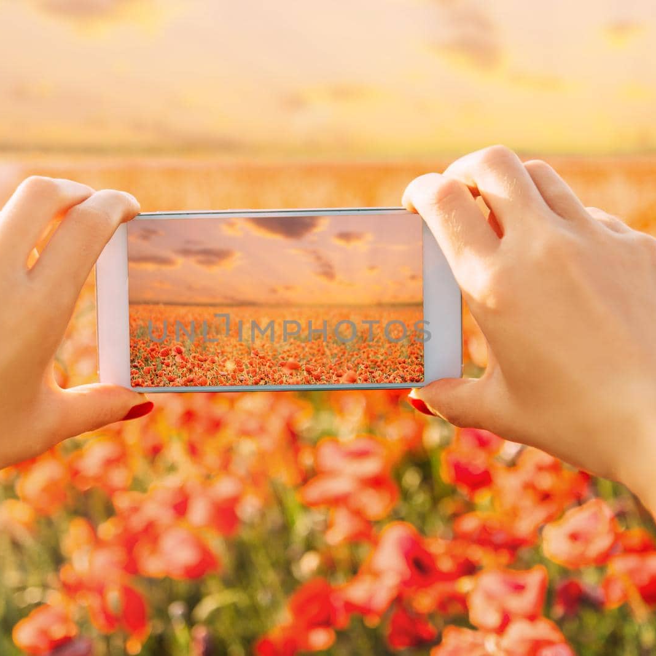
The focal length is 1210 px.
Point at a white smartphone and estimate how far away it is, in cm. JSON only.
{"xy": [277, 301], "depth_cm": 45.8}
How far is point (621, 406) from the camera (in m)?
0.382
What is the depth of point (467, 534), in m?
0.543
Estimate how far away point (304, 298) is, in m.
0.460
